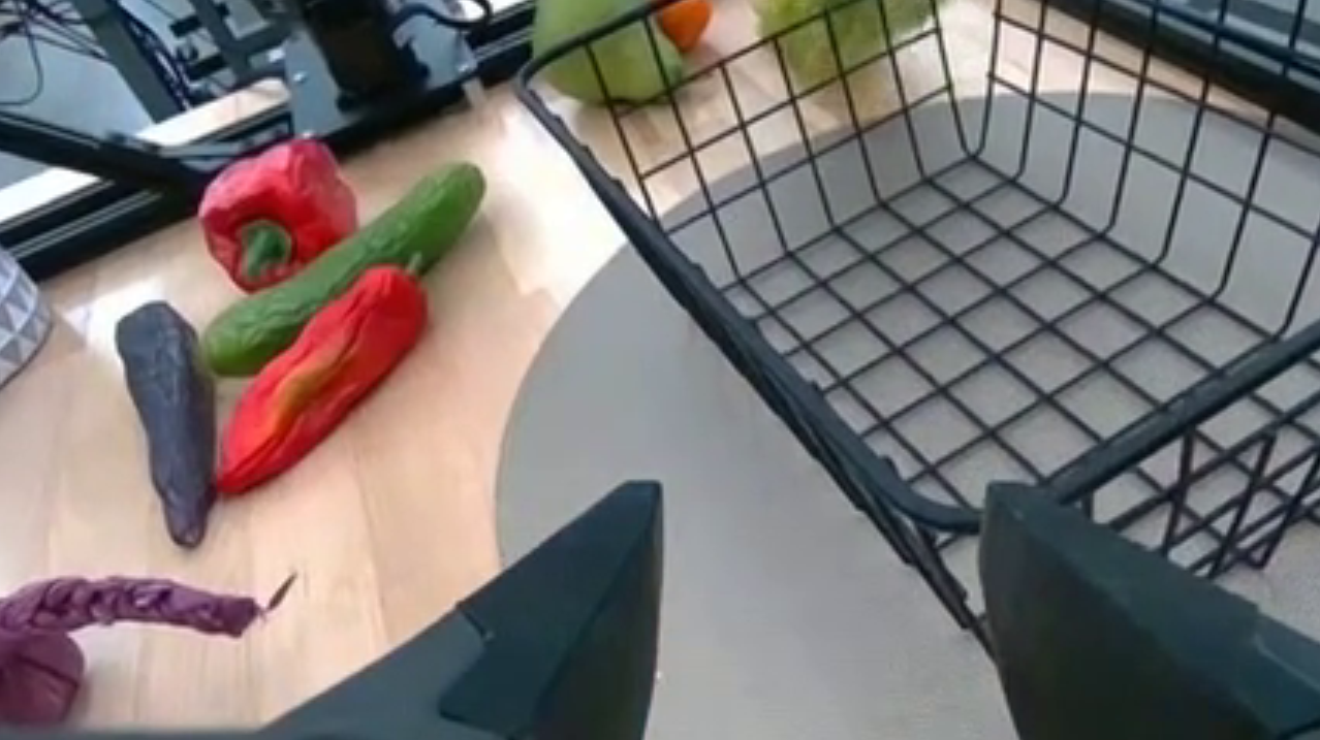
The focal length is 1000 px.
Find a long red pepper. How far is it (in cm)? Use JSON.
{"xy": [354, 342], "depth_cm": 44.1}
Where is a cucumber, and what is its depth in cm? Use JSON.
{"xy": [416, 227], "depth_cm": 49.9}
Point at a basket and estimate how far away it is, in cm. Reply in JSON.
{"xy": [1132, 255], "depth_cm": 38.7}
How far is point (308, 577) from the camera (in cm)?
37.2
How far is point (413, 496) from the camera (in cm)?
39.1
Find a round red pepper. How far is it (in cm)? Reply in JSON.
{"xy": [280, 205], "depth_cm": 50.5}
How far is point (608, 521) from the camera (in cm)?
9.4
